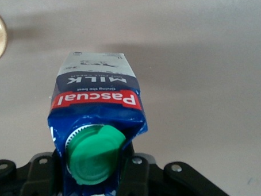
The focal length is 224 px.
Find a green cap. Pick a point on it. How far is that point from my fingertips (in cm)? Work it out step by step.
Where the fingertips would meet: at (97, 152), depth: about 16.4 cm
Green cap: at (95, 153), depth: about 11.9 cm
Forward = object depth - fingertip depth = 11.9 - 16.4 = -4.5 cm
Right of the fingertips: about 0.2 cm
Down from the fingertips: about -1.7 cm
Distance = sqrt(forward^2 + right^2 + down^2) = sqrt((-4.5)^2 + 0.2^2 + (-1.7)^2) = 4.8 cm
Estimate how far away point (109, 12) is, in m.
0.430
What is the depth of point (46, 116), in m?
0.469
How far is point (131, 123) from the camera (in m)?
0.127
